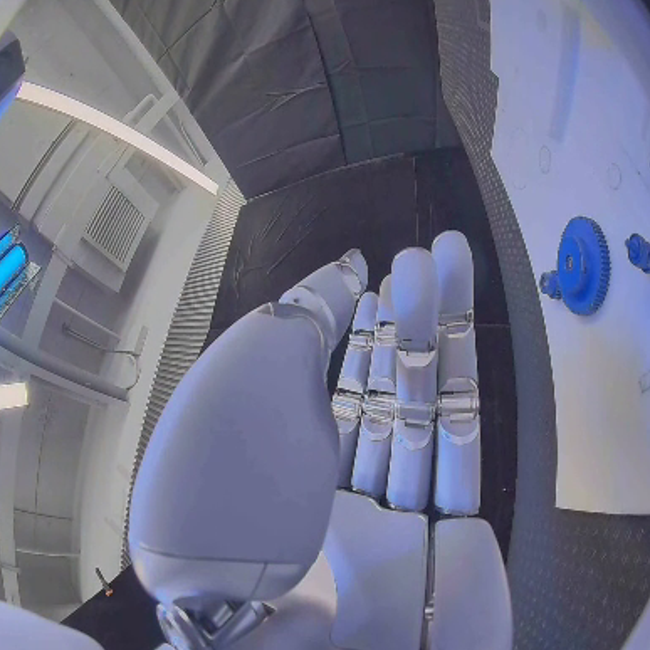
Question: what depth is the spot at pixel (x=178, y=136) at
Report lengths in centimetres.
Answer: About 190.5 centimetres.

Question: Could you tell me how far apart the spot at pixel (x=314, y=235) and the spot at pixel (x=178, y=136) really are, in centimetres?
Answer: I get 223.2 centimetres.

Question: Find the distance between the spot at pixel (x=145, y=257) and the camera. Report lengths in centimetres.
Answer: 169.1 centimetres from the camera.

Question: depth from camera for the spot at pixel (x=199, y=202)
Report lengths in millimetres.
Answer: I'd say 1796 millimetres.

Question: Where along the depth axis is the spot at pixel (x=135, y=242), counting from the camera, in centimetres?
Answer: Maybe 151.3 centimetres.

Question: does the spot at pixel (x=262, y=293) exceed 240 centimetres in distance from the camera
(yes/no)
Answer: No.

